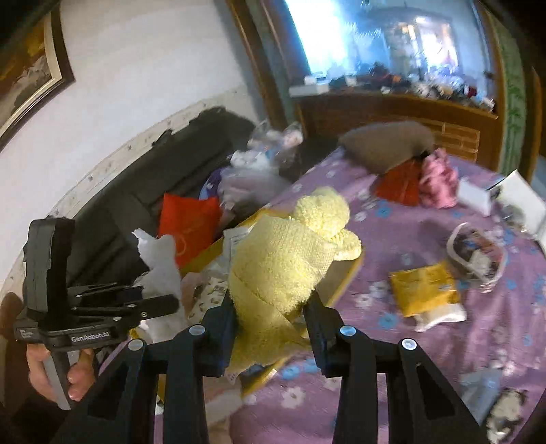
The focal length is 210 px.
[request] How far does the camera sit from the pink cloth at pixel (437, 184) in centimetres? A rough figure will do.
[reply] Approximately 28 centimetres.
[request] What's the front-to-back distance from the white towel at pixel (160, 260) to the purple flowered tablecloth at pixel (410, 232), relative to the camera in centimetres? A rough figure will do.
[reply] Approximately 6 centimetres.
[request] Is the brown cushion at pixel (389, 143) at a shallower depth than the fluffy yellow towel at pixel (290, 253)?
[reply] Nope.
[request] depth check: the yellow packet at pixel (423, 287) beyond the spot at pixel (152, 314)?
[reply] Yep.
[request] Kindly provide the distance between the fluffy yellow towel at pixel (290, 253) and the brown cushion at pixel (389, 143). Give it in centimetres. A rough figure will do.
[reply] Approximately 41 centimetres.
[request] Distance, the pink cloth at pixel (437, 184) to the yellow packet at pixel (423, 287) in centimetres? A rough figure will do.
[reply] Approximately 22 centimetres.
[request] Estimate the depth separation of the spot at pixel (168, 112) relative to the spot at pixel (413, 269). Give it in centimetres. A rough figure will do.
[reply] Approximately 84 centimetres.
